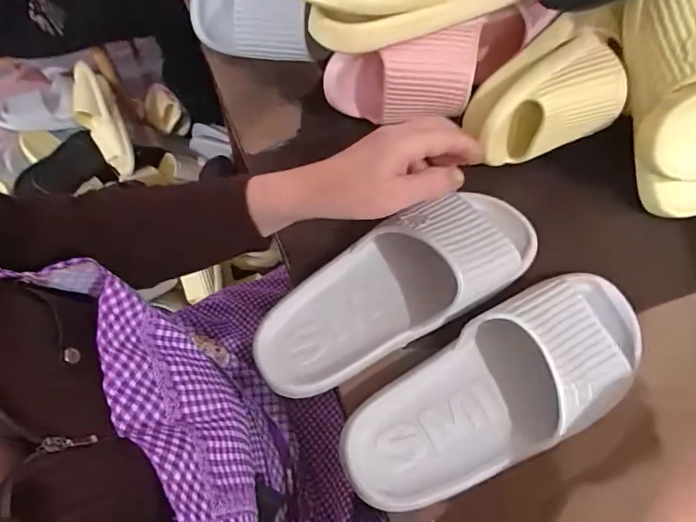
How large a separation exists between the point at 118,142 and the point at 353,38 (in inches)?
40.79

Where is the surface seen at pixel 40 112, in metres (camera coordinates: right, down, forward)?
(-0.814, -0.393, 1.129)

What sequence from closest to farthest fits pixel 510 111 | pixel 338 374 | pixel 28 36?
pixel 338 374, pixel 510 111, pixel 28 36

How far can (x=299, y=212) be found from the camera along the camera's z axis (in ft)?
1.157

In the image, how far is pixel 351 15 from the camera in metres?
0.353

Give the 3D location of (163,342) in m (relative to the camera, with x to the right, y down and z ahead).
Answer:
(-0.126, 0.055, 0.297)

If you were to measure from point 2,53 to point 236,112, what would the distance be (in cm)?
81.1

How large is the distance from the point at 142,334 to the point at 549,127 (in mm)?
392

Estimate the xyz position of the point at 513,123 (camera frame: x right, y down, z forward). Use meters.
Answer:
(0.150, -0.126, 0.424)

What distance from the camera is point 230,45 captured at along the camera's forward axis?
49.5cm

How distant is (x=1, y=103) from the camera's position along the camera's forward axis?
1095 mm

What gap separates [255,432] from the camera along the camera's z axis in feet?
1.412

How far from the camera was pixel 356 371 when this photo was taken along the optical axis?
37.4 centimetres

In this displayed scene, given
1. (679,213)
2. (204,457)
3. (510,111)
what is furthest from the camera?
(679,213)

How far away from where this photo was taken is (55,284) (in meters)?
0.272

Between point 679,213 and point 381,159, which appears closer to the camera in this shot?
point 381,159

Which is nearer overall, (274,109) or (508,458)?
(508,458)

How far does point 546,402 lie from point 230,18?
0.484 metres

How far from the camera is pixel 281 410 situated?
53.4 cm

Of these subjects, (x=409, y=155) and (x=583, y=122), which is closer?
(x=409, y=155)

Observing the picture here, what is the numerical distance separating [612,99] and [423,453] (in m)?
0.343

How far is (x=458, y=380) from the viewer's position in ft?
1.233

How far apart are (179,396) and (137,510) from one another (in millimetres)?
70
